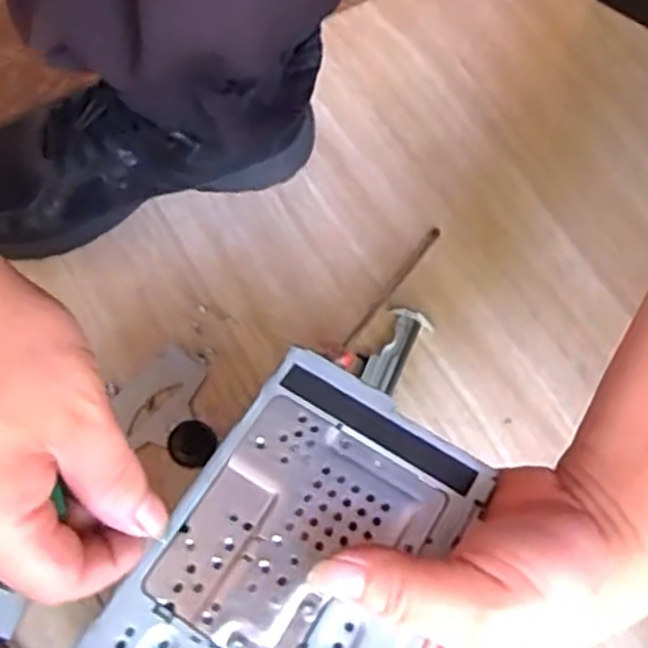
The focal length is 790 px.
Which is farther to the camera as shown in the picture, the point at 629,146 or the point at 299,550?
the point at 629,146

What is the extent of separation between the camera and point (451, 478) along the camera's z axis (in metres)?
0.31

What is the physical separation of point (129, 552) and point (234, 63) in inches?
8.60

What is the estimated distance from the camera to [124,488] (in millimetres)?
264

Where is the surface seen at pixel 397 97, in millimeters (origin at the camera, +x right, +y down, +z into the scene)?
(56, -175, 610)

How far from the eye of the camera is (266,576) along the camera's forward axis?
0.928 feet

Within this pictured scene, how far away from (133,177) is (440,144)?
235 millimetres

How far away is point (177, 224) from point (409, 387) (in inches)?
7.74

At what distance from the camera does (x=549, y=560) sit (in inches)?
10.25

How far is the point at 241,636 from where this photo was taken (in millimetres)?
273

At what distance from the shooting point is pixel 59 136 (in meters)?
0.50

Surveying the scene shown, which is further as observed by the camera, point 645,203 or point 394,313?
point 645,203

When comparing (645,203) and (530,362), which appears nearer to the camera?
(530,362)

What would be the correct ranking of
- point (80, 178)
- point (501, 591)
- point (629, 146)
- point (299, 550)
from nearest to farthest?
point (501, 591), point (299, 550), point (80, 178), point (629, 146)

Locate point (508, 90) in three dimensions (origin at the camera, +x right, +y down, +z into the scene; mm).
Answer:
(145, -184, 631)

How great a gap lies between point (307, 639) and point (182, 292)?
30.1 cm

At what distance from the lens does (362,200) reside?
570mm

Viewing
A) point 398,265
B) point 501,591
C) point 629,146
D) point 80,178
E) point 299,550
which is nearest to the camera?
point 501,591

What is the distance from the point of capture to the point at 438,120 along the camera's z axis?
0.61 m

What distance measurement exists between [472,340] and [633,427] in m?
0.24

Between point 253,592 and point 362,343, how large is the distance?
25.5cm

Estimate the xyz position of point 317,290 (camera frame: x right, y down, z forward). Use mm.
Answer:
(-5, -23, 537)

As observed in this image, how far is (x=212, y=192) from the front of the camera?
1.837ft
